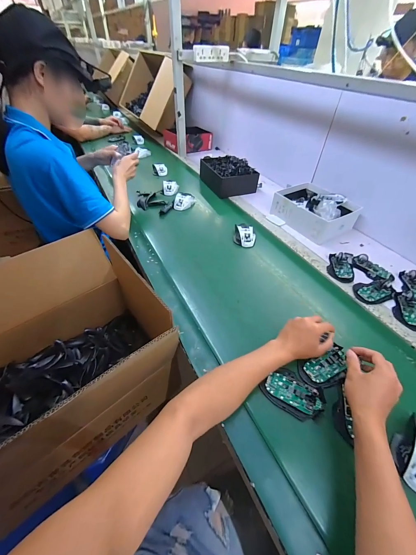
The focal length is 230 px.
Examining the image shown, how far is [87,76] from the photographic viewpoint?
668 millimetres

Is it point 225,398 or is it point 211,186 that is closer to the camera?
point 225,398

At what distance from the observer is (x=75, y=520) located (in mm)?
187

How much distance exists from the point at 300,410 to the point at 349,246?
56.4 centimetres

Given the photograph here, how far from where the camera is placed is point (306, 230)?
784 mm

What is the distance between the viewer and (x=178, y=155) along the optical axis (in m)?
1.30

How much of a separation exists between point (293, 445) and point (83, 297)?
67.2 cm

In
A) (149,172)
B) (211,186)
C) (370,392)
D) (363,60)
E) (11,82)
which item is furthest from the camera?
(363,60)

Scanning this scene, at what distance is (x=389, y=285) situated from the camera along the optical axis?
628mm

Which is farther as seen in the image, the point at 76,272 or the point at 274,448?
the point at 76,272

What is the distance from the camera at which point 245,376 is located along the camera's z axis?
0.43m

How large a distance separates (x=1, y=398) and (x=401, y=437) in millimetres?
883

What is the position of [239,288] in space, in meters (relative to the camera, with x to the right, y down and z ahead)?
(0.092, 0.030, 0.666)

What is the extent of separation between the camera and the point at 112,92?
6.591 ft

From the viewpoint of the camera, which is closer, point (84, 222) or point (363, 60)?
point (84, 222)

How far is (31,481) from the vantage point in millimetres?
436

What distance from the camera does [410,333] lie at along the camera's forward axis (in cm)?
53.5

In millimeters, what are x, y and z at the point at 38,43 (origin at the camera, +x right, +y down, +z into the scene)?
(-403, -557, 550)

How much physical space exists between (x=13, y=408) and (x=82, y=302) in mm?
309

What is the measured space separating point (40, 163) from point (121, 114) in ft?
5.71

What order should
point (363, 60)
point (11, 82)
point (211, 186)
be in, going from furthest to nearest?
point (363, 60) > point (211, 186) > point (11, 82)

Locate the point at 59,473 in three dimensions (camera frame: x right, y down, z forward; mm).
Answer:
(-318, 422, 497)

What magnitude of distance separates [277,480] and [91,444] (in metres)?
0.42
